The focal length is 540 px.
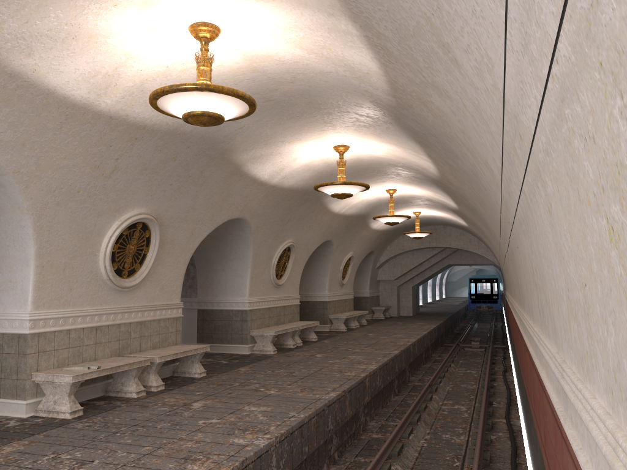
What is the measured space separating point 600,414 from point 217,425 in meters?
5.24

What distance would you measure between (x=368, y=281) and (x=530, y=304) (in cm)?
1919

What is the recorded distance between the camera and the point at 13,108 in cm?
530

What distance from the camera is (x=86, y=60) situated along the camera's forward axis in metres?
5.31

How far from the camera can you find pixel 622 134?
32.0 inches

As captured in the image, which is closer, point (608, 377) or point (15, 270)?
point (608, 377)

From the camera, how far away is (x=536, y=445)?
6506 millimetres

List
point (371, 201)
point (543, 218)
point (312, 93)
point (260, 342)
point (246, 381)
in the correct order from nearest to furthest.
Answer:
point (543, 218) < point (312, 93) < point (246, 381) < point (260, 342) < point (371, 201)

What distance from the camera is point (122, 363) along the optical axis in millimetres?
7186

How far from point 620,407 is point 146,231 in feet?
25.6

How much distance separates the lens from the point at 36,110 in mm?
5506

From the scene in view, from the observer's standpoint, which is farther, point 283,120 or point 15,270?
point 283,120

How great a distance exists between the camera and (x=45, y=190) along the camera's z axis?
6284mm

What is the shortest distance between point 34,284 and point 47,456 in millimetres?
2346

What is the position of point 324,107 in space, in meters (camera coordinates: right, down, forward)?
(0.15, -1.78, 7.55)

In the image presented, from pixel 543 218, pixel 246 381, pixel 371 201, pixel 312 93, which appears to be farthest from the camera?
pixel 371 201

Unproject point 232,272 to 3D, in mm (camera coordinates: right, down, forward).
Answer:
(-1836, 852, 12287)

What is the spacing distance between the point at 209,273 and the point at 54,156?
6620mm

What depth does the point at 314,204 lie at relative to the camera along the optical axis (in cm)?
1324

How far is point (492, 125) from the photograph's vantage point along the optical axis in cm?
279

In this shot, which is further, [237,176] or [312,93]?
[237,176]

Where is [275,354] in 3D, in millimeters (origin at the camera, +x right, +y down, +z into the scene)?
(-826, 2625, 11905)

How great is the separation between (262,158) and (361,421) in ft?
16.0
